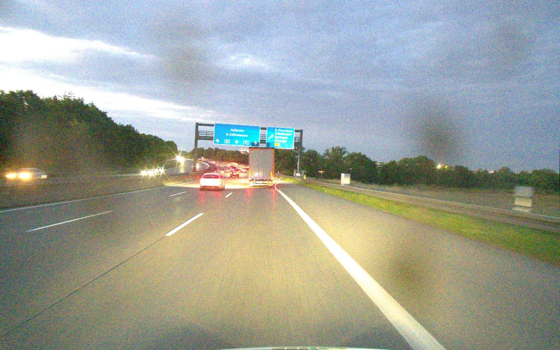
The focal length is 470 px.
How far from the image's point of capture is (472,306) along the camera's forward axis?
556 centimetres

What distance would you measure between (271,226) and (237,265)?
5994 millimetres

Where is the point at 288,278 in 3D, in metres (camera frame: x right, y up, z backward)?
(0.06, -1.51, -6.96)

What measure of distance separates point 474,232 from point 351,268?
5577mm

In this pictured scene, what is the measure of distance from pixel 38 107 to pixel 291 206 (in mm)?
66641

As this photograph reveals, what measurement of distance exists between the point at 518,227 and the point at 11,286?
9.48 meters

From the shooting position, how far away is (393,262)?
8.30 metres

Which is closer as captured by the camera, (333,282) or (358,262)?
(333,282)

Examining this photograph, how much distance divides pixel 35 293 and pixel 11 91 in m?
80.1

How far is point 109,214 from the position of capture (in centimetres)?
1691

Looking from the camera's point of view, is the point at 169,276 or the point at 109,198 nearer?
the point at 169,276

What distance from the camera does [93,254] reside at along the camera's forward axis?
878 centimetres

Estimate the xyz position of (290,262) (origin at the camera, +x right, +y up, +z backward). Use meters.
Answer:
(0.11, -1.52, -8.32)

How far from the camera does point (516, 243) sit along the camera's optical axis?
9.84m

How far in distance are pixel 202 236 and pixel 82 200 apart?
14875 mm

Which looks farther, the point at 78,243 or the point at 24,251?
the point at 78,243

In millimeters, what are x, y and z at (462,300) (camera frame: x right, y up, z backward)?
(2207, -1519, -5852)

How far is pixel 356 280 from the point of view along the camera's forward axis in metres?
6.89

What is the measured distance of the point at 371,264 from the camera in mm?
8100

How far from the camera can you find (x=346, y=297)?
19.5 feet

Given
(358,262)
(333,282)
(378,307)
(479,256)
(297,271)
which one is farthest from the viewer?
(479,256)

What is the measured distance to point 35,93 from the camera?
76.5 metres

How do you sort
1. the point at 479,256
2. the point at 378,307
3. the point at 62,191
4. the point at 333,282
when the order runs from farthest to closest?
the point at 62,191 → the point at 479,256 → the point at 333,282 → the point at 378,307
